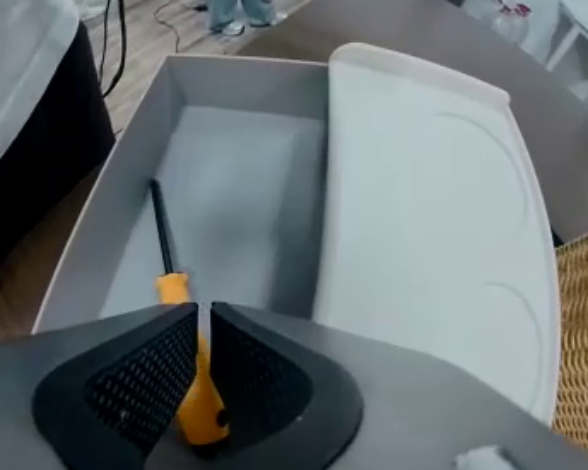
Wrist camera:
screwdriver (x, y): (171, 287)
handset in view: No.
